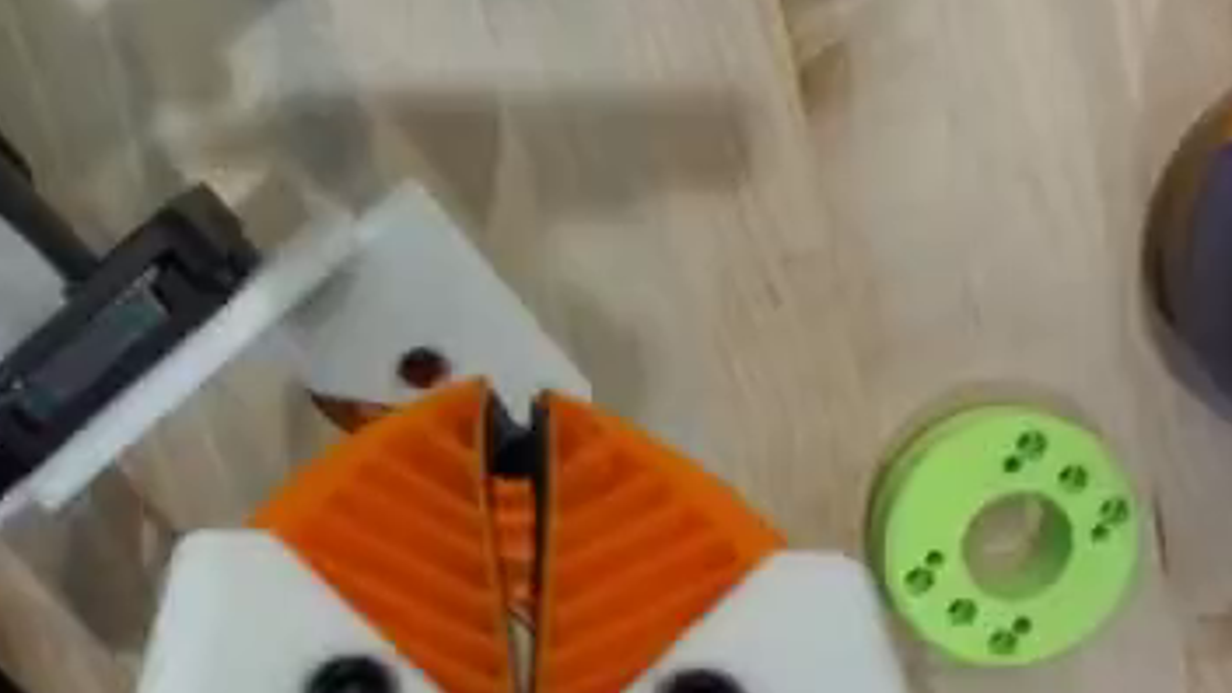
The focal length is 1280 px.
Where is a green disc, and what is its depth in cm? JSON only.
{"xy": [1006, 460], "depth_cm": 42.3}
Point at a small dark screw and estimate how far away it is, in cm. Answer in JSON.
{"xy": [351, 687], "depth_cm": 13.9}
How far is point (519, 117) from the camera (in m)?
0.405
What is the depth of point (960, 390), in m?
0.432
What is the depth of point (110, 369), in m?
0.216
